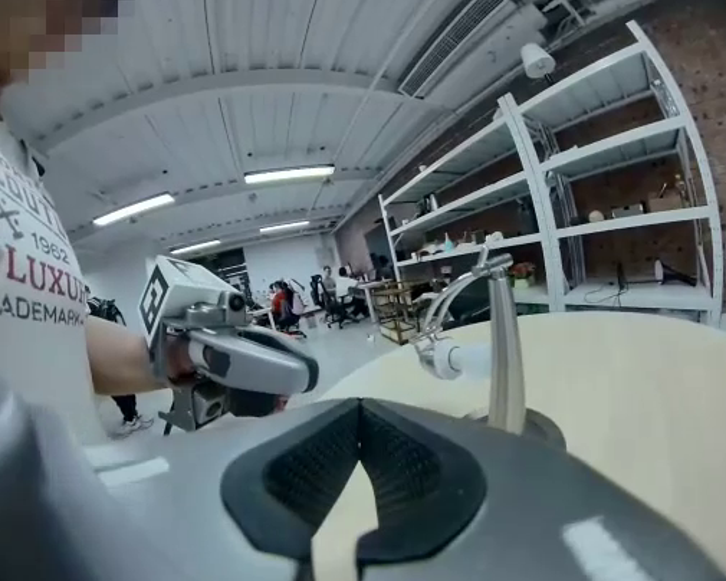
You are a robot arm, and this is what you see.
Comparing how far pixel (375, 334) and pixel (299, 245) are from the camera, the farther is pixel (299, 245).
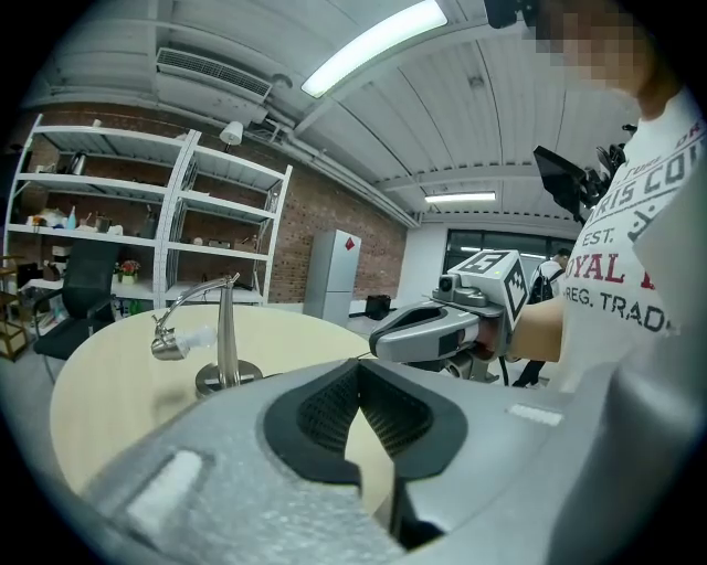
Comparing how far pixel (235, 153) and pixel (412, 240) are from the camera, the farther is pixel (412, 240).
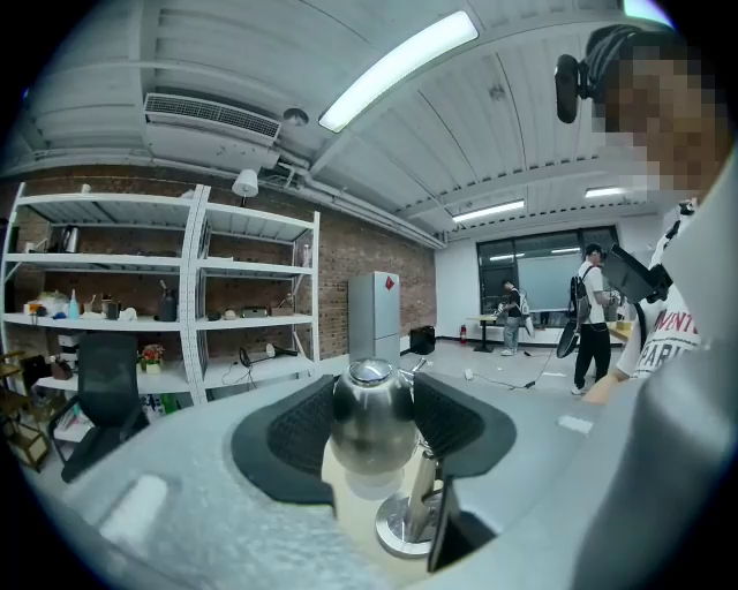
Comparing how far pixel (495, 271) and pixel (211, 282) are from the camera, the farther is pixel (495, 271).
